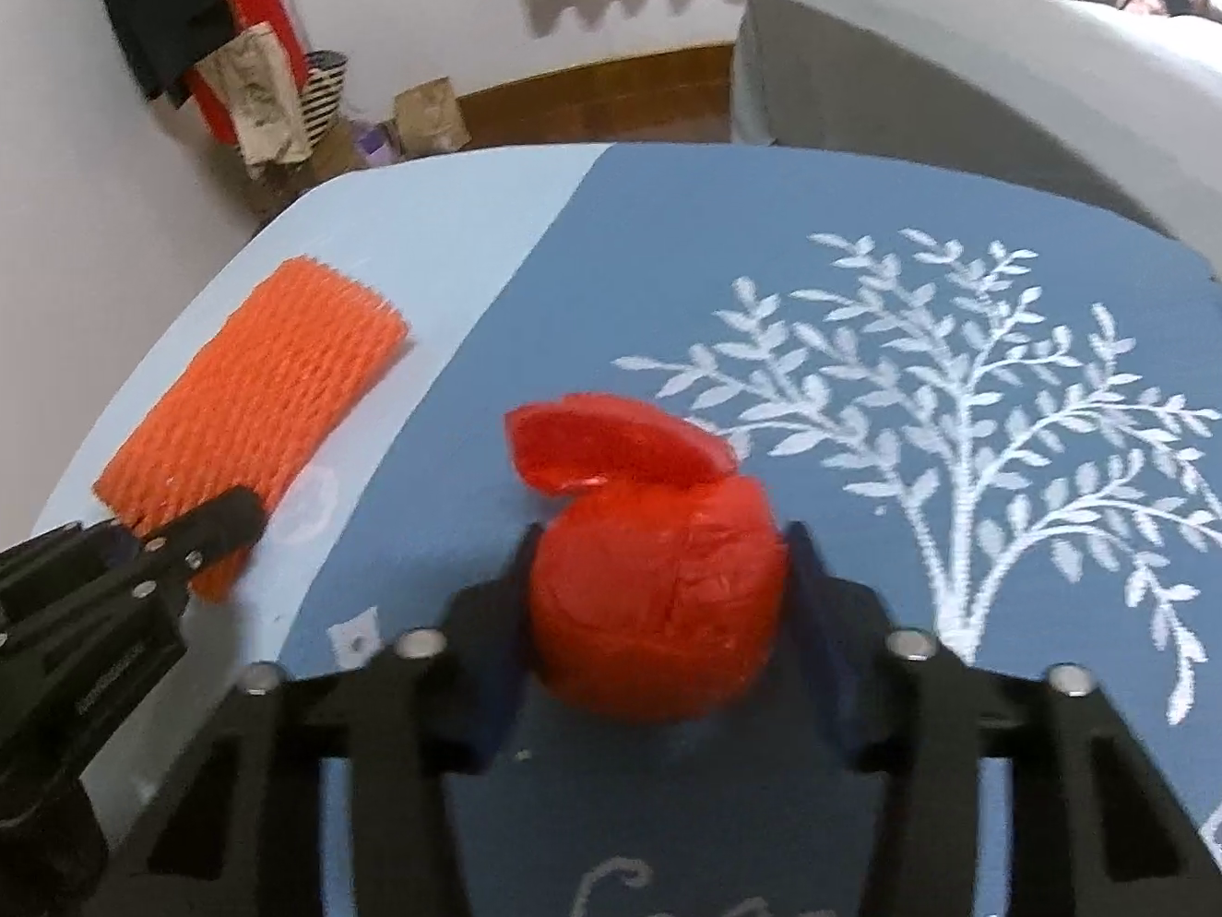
(1) Ignore everything else; how wide is the crumpled red plastic bag? Answer in a sentence.
Solution: A grasp on the crumpled red plastic bag requires a jaw opening of about 4.8 cm.
(2) Range to the sleeve? Answer in a sentence.
Solution: In this image, the depth of the sleeve is roughly 16.3 cm.
(3) Camera distance of the crumpled red plastic bag? Answer in a sentence.
Solution: Measured from the camera, the crumpled red plastic bag is 9.3 cm away.
